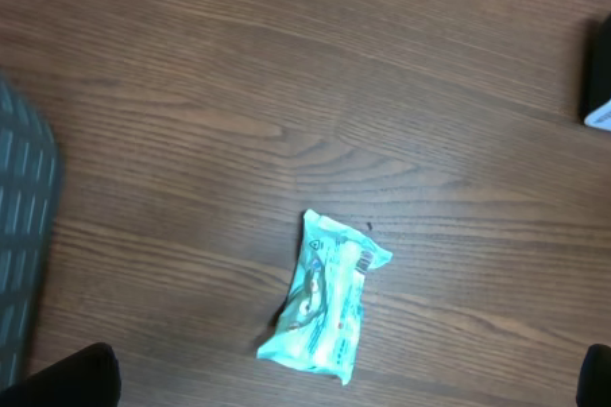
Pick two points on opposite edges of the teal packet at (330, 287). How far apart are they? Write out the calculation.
Physical size ≈ 12.3 cm
Edges: (302, 370), (351, 228)
Apparent size = √((351 − 302)² + (370 − 228)²) = 150 px
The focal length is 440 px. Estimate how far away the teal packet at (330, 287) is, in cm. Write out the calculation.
Depth = focal length × physical size ÷ apparent size = 440 × 12.3 ÷ 150 = 36.1 cm
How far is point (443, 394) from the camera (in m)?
0.398
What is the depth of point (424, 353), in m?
0.398
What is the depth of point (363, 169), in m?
0.403
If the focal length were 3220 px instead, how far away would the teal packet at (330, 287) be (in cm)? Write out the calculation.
Depth = focal length × physical size ÷ apparent size = 3220 × 12.3 ÷ 150 = 264.0 cm
